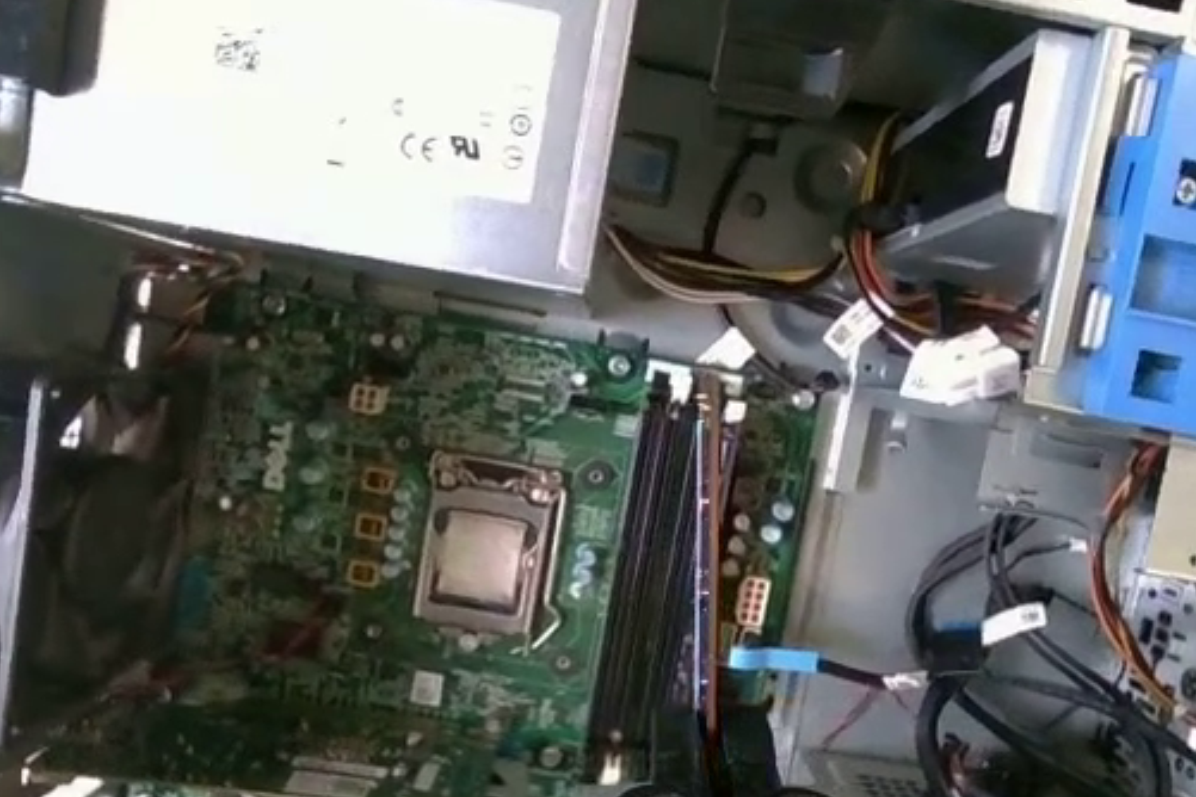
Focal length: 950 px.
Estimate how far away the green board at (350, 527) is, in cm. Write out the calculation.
Actual size ≈ 17.4 cm
Edges: (305, 796), (388, 311)
Size in the image = √((388 − 305)² + (796 − 311)²) = 492 px
Distance = focal length × actual size ÷ size in the image = 950 × 17.4 ÷ 492 = 33.6 cm
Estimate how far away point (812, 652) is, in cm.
36.3
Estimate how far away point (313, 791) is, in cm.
30.5
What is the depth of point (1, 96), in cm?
20.5
